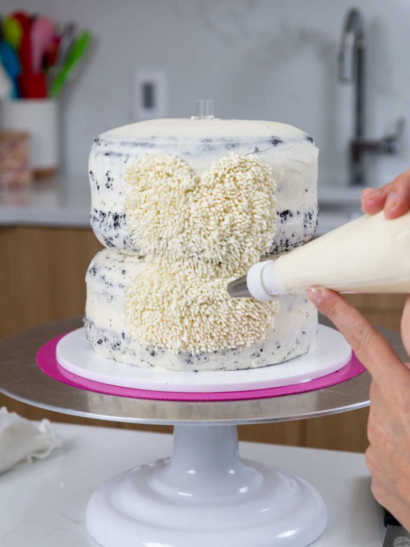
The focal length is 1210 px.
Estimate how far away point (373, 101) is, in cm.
222.1
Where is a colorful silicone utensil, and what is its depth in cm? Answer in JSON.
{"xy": [25, 41], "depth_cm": 233.5}
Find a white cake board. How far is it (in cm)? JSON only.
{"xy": [205, 382], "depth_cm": 99.6}
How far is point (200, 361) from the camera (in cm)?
102.9
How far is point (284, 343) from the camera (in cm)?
105.9
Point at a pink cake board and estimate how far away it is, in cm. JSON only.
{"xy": [162, 395], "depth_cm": 97.9}
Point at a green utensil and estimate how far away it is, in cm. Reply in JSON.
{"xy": [70, 63], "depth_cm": 238.9}
